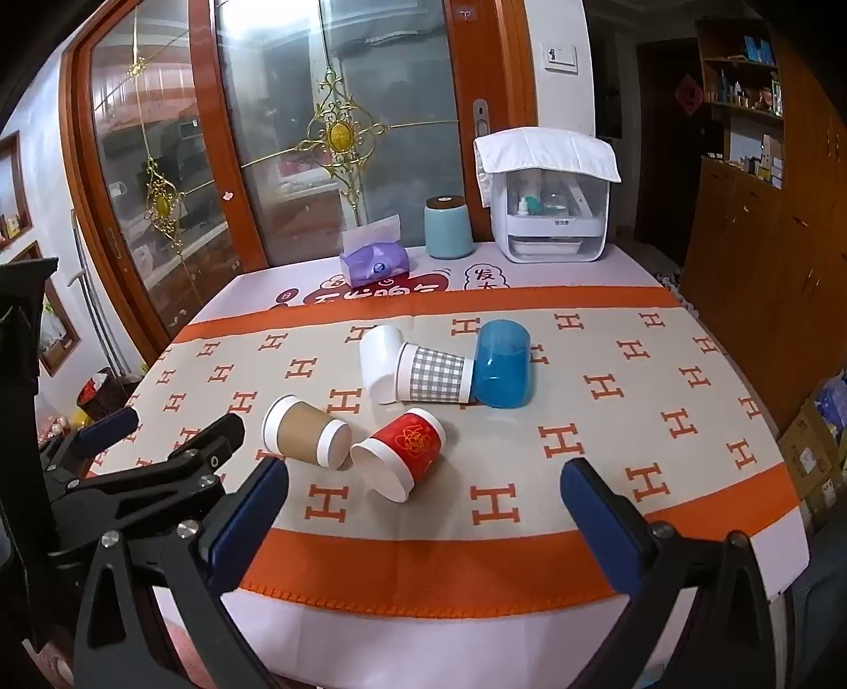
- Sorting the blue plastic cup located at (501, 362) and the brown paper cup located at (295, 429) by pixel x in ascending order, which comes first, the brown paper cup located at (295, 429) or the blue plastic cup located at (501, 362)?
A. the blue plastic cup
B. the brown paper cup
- B
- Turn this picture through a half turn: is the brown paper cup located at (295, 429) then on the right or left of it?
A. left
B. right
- B
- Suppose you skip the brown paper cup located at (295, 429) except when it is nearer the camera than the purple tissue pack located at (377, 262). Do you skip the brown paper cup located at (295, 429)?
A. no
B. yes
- A
